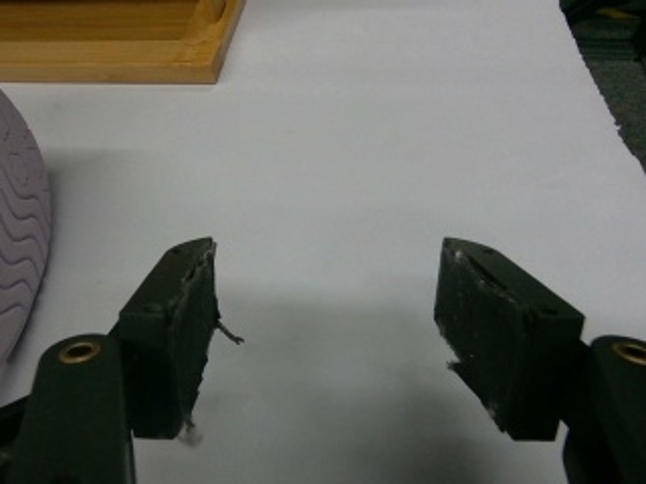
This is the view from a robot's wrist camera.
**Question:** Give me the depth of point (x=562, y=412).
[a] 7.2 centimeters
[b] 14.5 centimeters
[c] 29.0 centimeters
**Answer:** a

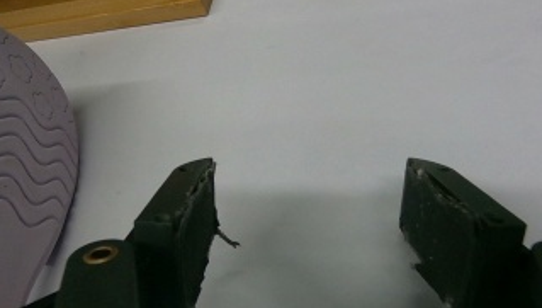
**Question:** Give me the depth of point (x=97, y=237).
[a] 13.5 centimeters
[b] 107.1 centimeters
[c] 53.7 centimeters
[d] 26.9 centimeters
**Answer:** a

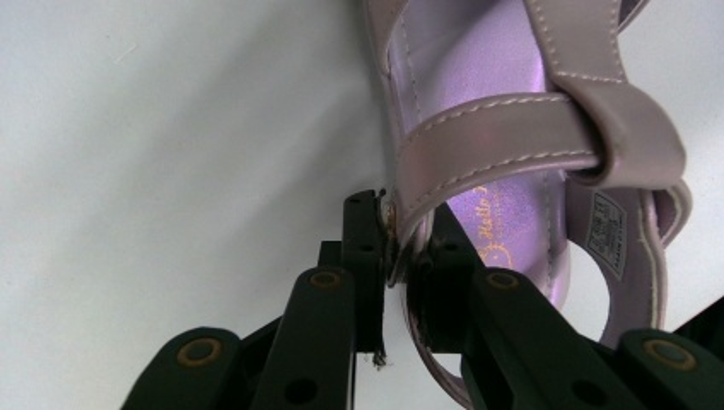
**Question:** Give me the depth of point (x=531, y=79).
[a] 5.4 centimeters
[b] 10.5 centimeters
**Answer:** b

